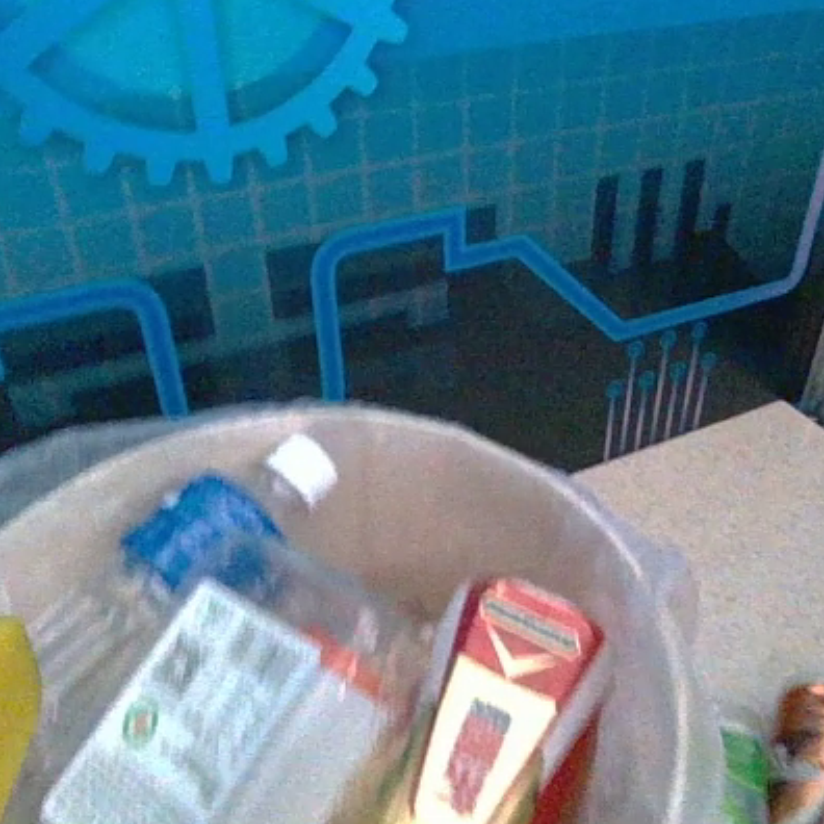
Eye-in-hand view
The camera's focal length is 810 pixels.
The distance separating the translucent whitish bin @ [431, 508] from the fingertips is 10.9 inches.
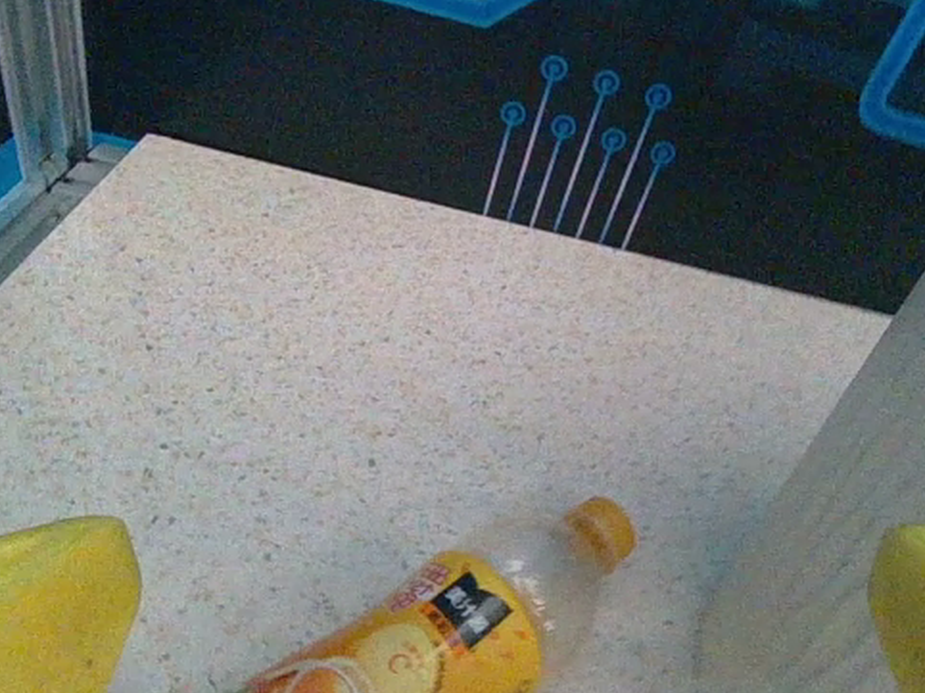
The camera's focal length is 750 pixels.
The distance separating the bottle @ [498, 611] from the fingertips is 7.6 inches.
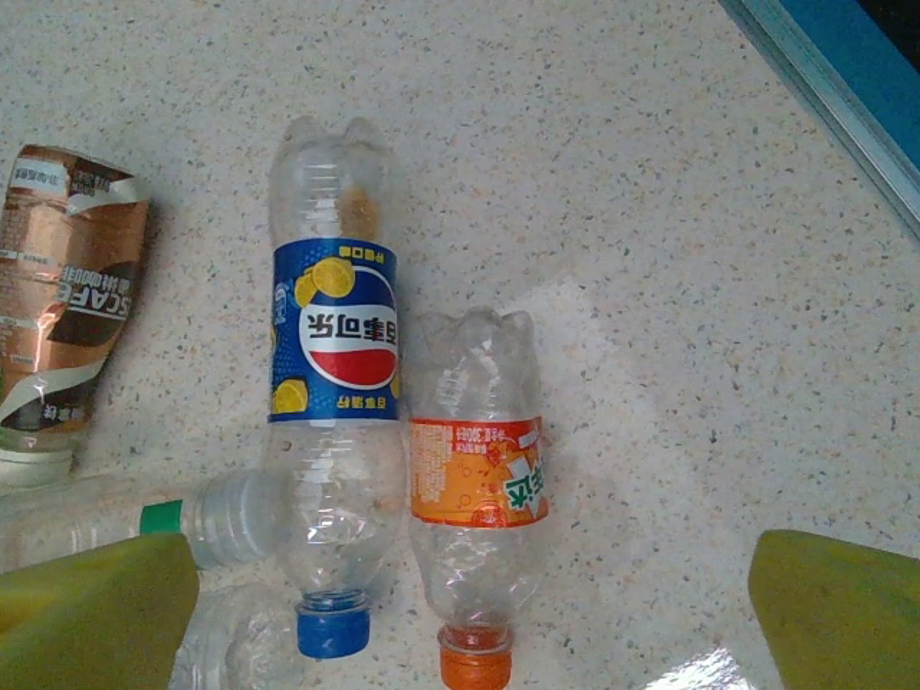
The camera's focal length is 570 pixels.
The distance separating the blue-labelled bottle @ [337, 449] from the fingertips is 5.7 inches.
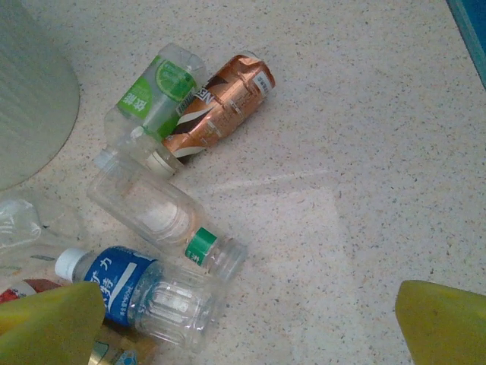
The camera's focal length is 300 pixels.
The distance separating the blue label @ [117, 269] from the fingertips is 8.0 inches.
